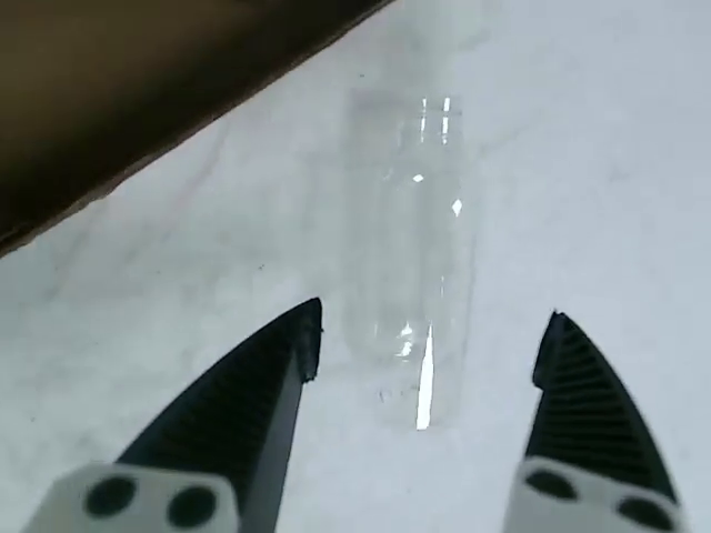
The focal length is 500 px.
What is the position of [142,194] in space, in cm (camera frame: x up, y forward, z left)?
(2.5, 17.3, 7.7)

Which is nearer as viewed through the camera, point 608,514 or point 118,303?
point 608,514

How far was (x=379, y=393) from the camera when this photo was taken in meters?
0.208

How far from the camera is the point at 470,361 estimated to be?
21.3cm

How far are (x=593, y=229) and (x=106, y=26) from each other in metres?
0.193

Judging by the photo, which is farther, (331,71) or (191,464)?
(331,71)

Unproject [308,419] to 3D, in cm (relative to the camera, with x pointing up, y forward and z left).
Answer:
(-6.3, 20.6, 2.3)

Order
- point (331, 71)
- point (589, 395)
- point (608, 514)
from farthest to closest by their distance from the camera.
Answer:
point (331, 71) > point (589, 395) > point (608, 514)

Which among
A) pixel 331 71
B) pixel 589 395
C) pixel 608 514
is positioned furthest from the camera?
pixel 331 71

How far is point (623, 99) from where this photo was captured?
196 mm

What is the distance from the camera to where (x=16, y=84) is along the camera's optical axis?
0.525 feet

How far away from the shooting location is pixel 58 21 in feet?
0.512

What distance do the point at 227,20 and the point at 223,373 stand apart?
0.404 ft

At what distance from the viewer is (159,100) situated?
0.177m

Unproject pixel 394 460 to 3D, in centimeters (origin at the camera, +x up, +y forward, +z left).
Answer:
(-8.4, 21.7, -1.3)

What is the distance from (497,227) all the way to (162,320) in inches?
5.25

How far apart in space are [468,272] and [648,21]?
0.116 m

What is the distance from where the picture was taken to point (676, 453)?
0.807 feet

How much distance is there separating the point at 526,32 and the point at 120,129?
0.149 m

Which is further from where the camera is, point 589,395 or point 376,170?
point 376,170

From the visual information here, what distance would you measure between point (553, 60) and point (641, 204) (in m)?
0.071

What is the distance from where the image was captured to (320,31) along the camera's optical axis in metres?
0.174

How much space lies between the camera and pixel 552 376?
4.06 inches
